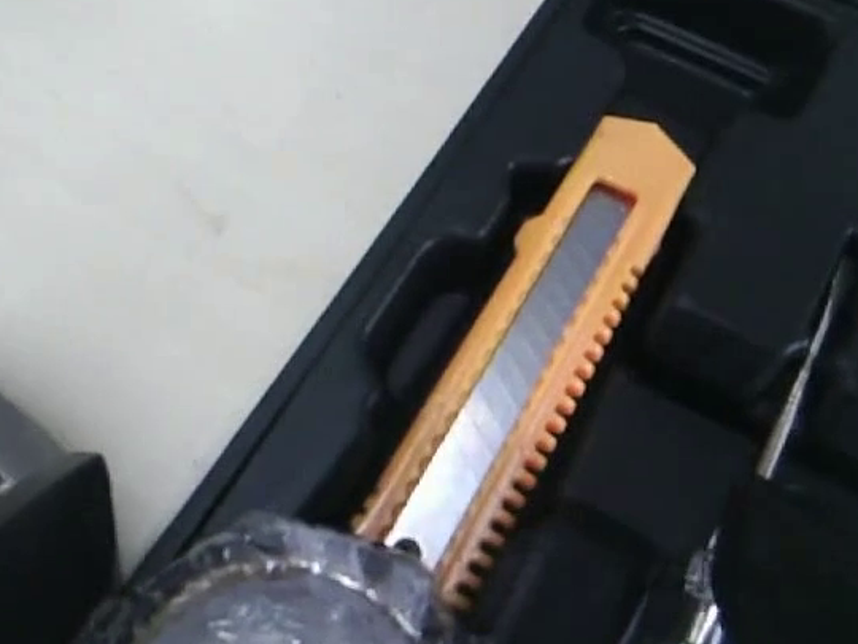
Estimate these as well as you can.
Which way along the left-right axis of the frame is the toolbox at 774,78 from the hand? Right.
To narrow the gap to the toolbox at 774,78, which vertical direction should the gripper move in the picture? Up.
